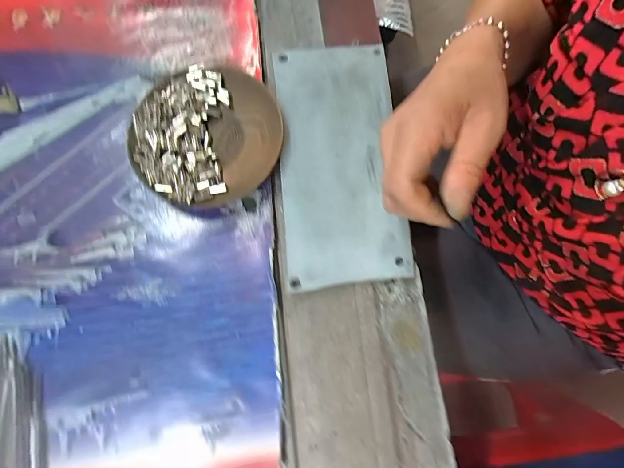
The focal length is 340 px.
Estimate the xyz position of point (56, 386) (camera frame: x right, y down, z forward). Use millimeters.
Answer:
(-176, 105, 236)

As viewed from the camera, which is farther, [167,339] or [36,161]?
[36,161]

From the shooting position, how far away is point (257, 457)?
0.740ft

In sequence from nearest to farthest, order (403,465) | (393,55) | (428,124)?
(428,124) < (403,465) < (393,55)

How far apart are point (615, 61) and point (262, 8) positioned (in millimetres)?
267

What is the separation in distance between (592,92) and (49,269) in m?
0.389

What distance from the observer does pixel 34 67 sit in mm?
288

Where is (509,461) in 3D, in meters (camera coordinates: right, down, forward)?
(0.221, 0.254, 0.384)

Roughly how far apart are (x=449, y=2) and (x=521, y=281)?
42.37 inches

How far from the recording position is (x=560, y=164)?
0.240 metres

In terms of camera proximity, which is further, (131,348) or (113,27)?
(113,27)

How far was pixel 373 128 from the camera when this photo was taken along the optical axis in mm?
274

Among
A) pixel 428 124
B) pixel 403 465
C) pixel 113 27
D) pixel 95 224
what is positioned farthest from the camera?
pixel 113 27

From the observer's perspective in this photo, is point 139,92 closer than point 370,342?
No

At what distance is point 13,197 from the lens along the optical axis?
266 mm

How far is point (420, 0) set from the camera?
1071 mm

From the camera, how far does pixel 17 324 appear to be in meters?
0.243

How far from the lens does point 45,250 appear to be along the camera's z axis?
0.258m

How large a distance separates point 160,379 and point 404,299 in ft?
0.598

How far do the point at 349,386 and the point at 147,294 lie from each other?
6.32 inches

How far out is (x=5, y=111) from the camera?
0.282 m

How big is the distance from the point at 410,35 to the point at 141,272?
104.3cm

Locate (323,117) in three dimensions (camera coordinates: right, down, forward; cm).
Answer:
(0.9, -9.5, 27.9)
